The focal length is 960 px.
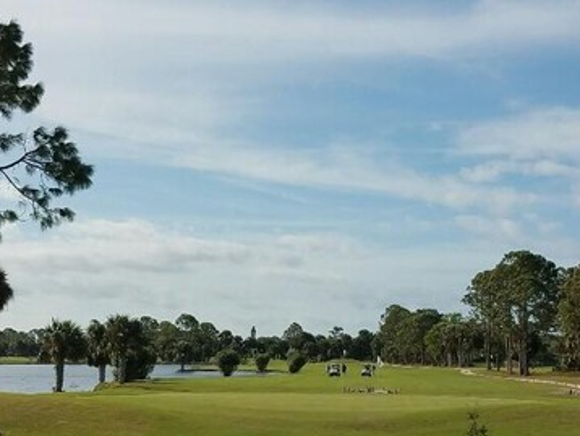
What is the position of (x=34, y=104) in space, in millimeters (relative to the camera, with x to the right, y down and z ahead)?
(-9080, -4034, 33683)

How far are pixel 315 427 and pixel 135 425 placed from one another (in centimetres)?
766

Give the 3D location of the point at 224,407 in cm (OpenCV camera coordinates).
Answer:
(-329, 946, 4787)

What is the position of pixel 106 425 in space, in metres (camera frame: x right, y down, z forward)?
(-7.89, 8.89, 40.88)

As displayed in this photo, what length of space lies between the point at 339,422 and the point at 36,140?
18654 mm

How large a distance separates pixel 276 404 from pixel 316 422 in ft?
30.3

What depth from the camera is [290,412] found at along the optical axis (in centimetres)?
4658

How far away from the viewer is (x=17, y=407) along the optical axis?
144 feet

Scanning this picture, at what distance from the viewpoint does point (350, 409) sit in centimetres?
4826

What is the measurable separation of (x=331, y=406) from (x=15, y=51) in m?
27.2

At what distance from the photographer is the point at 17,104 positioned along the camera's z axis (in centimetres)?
3334

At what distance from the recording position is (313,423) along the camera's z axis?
41931 millimetres

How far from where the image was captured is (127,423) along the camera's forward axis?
41.0 meters

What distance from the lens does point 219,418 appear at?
43015mm

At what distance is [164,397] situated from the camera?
54137 millimetres

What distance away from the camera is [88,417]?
4246 cm

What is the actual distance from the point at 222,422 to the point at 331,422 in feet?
15.7

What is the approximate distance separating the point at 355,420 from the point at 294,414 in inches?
150
